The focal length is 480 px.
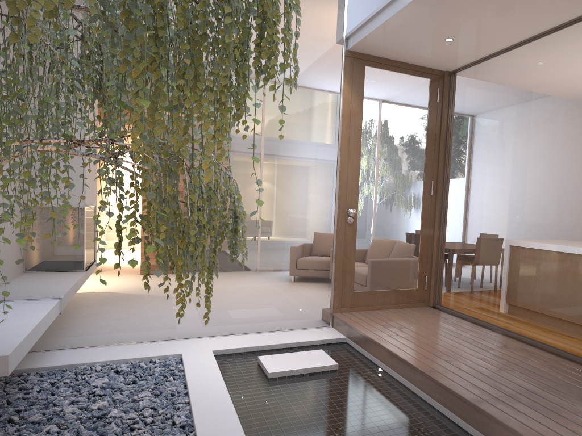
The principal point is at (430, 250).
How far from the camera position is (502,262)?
4.17 meters

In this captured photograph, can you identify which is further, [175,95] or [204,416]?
[204,416]

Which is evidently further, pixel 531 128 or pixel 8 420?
pixel 531 128

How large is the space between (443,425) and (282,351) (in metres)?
1.80

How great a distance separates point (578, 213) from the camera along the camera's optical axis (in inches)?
135

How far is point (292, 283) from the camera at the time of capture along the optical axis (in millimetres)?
4377

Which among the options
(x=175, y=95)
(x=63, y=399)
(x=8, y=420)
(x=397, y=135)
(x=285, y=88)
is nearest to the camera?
(x=175, y=95)

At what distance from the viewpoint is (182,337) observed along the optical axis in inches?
156

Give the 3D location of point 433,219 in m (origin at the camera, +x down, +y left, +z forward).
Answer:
(-0.32, -0.08, 5.04)

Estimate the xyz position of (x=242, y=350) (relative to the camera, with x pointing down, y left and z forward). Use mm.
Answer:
(807, 1457, 3842)

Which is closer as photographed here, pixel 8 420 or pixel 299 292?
pixel 8 420

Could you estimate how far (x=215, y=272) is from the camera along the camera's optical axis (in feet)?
7.30

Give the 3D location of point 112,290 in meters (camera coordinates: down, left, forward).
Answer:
(0.31, 2.41, 3.69)

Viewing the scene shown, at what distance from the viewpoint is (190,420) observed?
2584 mm

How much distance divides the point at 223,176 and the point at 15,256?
2244mm

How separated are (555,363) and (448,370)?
80 centimetres

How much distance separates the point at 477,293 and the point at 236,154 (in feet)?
8.13

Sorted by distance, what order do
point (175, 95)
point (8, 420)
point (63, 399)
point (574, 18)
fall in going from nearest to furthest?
point (175, 95), point (8, 420), point (63, 399), point (574, 18)

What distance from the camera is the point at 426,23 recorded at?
369cm

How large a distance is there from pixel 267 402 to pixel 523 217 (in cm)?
236

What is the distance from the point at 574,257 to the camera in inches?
136

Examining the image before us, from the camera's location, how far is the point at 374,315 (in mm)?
4561

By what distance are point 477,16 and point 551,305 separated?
7.33 feet
